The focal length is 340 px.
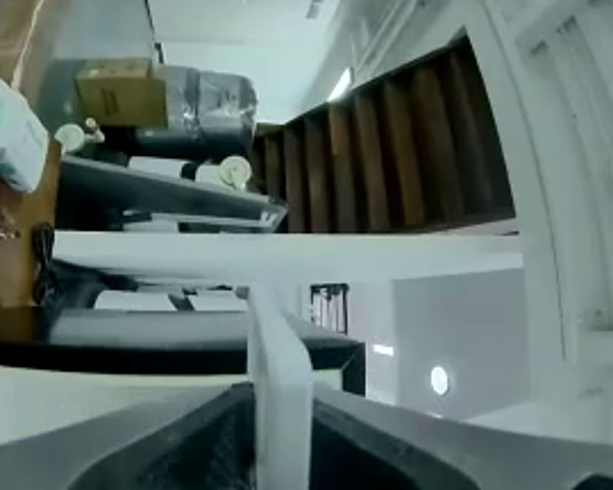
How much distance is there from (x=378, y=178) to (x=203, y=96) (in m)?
1.424

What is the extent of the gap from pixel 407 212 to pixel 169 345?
2284 mm

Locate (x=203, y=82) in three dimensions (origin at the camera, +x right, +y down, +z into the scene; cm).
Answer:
(-70.6, -114.6, 217.4)

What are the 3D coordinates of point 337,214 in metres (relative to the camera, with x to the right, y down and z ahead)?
(0.254, -0.250, 2.816)

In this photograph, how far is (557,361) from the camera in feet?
4.912

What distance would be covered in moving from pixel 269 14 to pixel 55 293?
3.677m

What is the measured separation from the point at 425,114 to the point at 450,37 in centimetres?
58.4

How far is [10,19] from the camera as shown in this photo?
974 millimetres

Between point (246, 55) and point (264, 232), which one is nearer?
point (264, 232)

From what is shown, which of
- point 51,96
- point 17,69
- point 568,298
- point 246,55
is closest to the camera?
point 17,69

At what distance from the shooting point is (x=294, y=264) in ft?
4.794

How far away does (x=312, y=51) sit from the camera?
12.767 ft

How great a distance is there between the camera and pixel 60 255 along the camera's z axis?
1201 millimetres

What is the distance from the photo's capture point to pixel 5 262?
461mm

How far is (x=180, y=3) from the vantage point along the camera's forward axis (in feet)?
9.395

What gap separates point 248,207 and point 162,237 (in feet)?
1.219

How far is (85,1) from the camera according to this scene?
56.11 inches

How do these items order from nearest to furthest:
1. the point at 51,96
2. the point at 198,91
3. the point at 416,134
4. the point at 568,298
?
the point at 51,96 → the point at 568,298 → the point at 198,91 → the point at 416,134

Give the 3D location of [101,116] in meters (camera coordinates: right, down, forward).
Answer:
(-1.187, -0.750, 1.694)

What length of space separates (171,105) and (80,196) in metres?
0.975

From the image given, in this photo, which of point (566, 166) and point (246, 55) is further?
point (246, 55)

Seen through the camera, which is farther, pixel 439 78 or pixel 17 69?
pixel 439 78

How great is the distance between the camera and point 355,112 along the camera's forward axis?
2.744 m
